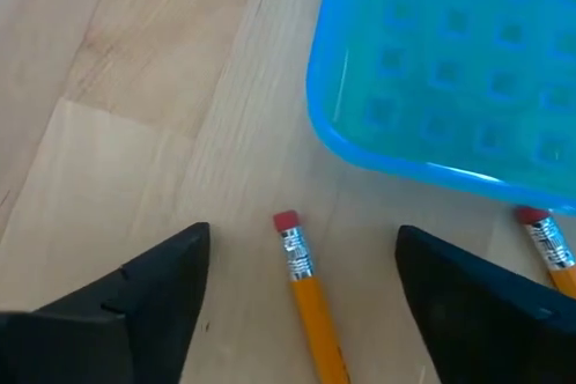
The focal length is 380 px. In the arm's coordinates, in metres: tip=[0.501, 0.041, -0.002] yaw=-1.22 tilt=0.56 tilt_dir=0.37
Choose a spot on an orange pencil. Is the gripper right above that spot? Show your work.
Orange pencil: at (307, 297)
Where the gripper would land: (305, 245)
Offset right in the picture ≈ -0.001 m
Offset up in the picture ≈ -0.015 m
Picture right, in the arm's axes = (cos(yaw), sin(yaw)) = (cos(-1.22), sin(-1.22)) = (0.344, -0.939)
Picture up, in the arm's axes = (-sin(yaw), cos(yaw)) = (0.939, 0.344)
Move = offset right × picture right + offset up × picture up = -0.001 × (0.344, -0.939) + (-0.015) × (0.939, 0.344) = (-0.014, -0.004) m
Goal = tip + move = (0.501, 0.041) + (-0.014, -0.004) = (0.487, 0.037) m
Length of the move = √((-0.014)² + (-0.004)²) = 0.015 m
Lined up (within 0.02 m)? 0.015 < 0.02, so yes
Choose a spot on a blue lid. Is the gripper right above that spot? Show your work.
Blue lid: at (475, 78)
Where the gripper would land: (305, 245)
Offset right in the picture ≈ 0.050 m
Offset up in the picture ≈ 0.048 m
Picture right, in the arm's axes = (cos(yaw), sin(yaw)) = (cos(-1.22), sin(-1.22)) = (0.344, -0.939)
Picture up, in the arm's axes = (-sin(yaw), cos(yaw)) = (0.939, 0.344)
Move = offset right × picture right + offset up × picture up = 0.050 × (0.344, -0.939) + 0.048 × (0.939, 0.344) = (0.062, -0.030) m
Goal = tip + move = (0.501, 0.041) + (0.062, -0.030) = (0.563, 0.011) m
Length of the move = √(0.062² + (-0.030)²) = 0.069 m
Lined up (within 0.02 m)? 0.069 ≥ 0.02, so no
